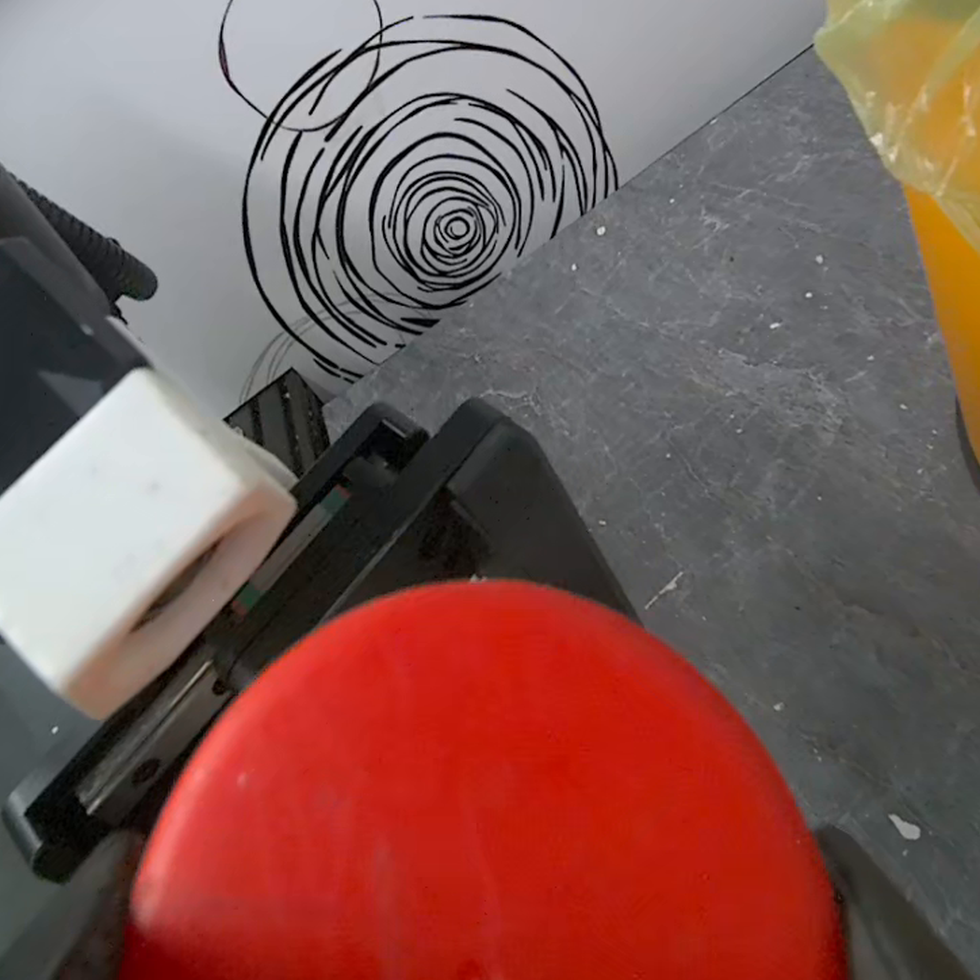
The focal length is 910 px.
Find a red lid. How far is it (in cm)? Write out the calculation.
Pixel: (481, 946)
Edge pixels: (138, 878), (827, 878)
Apparent size = 827 - 138 = 689 px
True size: about 5.8 cm
Depth = focal length * true size / apparent size = 910 * 5.8 / 689 = 7.7 cm
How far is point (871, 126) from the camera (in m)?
0.265
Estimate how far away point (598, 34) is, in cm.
73.4
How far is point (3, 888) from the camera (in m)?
0.558
